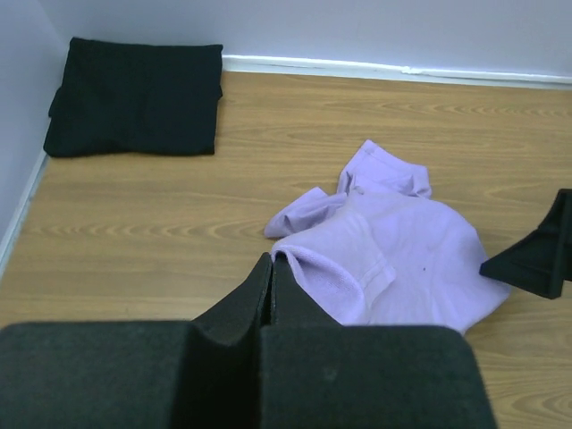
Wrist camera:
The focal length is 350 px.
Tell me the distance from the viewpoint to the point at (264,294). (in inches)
Maybe 3.9 in.
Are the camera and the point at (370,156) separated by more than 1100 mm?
nope
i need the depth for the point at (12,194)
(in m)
Around 0.493 m.
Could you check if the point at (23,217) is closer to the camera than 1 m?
yep
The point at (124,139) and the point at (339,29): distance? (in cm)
Somewhere around 38.9 cm.
